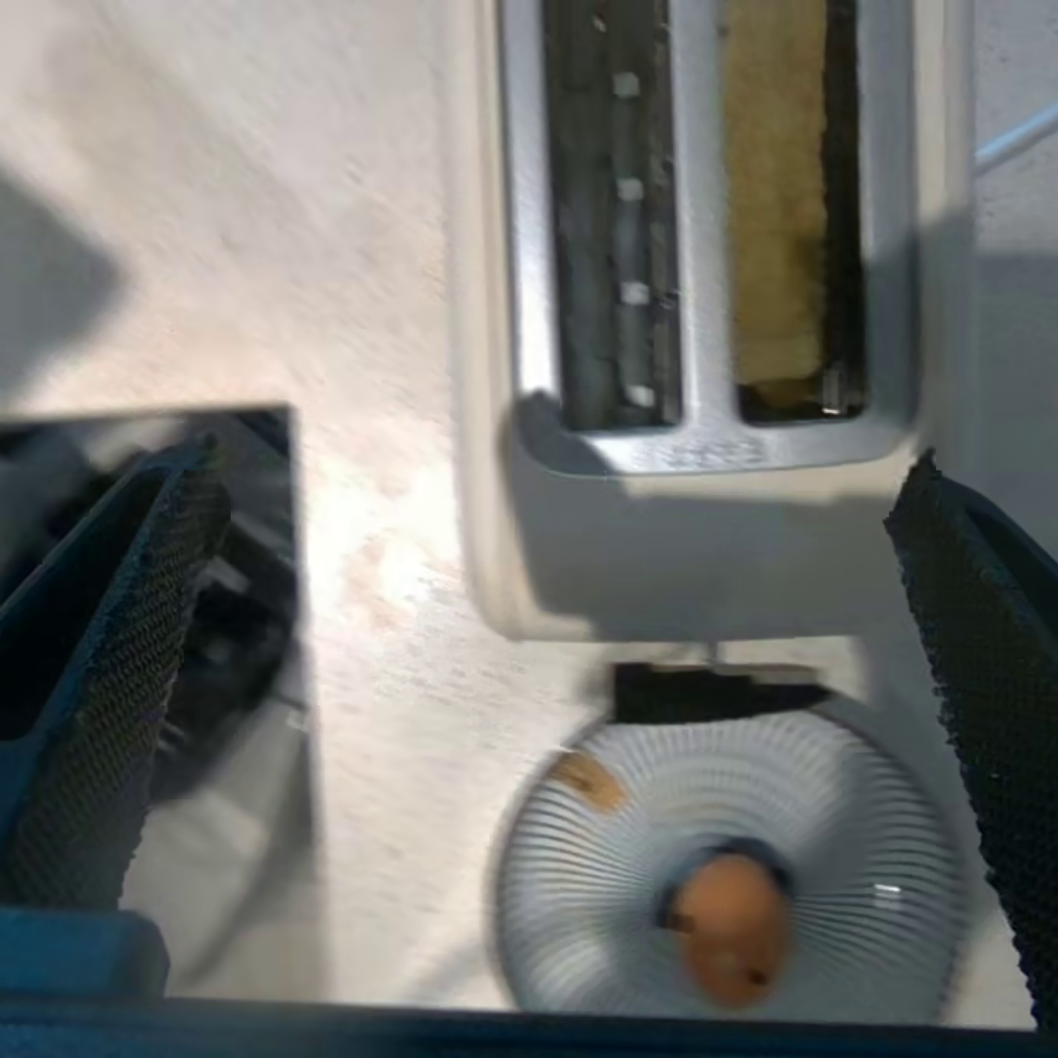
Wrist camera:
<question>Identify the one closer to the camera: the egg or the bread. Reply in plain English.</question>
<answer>The bread sits closer.</answer>
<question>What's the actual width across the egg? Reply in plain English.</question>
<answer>About 4.9 cm, judging by the image.</answer>
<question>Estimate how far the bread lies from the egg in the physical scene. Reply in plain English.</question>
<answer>Around 26.7 cm.</answer>
